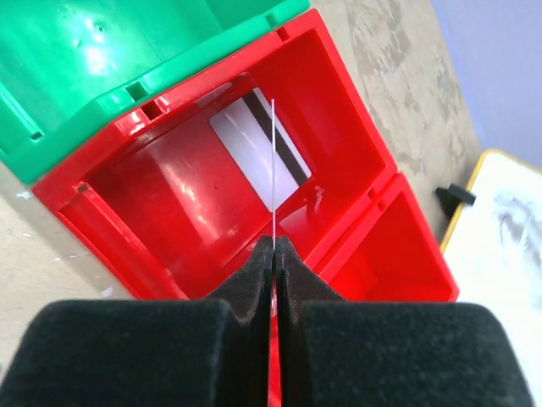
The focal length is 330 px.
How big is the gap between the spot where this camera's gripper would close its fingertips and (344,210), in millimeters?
74

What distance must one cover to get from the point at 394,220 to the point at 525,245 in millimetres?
212

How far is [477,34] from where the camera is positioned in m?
0.399

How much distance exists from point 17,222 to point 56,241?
0.021 metres

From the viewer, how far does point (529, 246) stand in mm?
355

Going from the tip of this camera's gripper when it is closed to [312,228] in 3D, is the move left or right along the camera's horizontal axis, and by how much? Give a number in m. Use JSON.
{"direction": "right", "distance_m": 0.024}

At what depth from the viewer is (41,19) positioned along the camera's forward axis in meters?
0.186

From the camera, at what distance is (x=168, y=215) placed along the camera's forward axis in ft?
0.722

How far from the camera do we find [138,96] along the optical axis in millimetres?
141

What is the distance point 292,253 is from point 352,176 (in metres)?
0.141

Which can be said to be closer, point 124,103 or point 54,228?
point 124,103

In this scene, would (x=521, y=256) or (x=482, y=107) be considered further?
(x=482, y=107)

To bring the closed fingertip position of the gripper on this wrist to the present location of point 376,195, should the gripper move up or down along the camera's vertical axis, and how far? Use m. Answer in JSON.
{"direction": "up", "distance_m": 0.024}

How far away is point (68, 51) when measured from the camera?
0.192 meters

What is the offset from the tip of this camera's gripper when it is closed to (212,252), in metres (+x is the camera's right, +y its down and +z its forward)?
(-0.044, 0.015, 0.084)

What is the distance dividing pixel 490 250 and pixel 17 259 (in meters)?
0.408

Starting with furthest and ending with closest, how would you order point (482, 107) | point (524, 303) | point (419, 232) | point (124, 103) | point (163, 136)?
1. point (482, 107)
2. point (524, 303)
3. point (419, 232)
4. point (163, 136)
5. point (124, 103)

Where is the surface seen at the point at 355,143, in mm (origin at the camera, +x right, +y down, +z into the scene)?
(55, -45, 231)

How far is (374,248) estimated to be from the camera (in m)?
0.282

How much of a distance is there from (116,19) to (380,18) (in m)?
0.274

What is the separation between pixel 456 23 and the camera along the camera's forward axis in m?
0.408

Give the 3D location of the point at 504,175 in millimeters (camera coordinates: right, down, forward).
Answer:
(270, -38, 390)

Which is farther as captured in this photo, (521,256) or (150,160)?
(521,256)

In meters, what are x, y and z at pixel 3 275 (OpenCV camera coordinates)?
(-0.144, 0.035, 0.174)

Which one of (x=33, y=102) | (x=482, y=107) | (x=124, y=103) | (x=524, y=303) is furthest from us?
(x=482, y=107)

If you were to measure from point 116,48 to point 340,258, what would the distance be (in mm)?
189

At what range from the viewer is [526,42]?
1.222 ft
